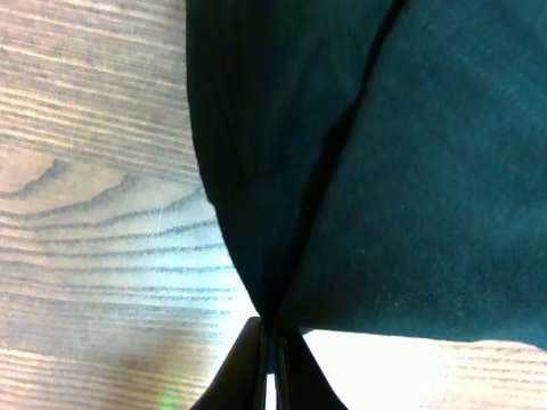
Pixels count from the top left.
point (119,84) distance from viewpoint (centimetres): 14.4
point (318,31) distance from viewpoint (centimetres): 13.4
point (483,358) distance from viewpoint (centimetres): 20.4
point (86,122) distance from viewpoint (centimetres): 15.0
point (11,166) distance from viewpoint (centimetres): 15.9
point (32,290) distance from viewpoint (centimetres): 18.7
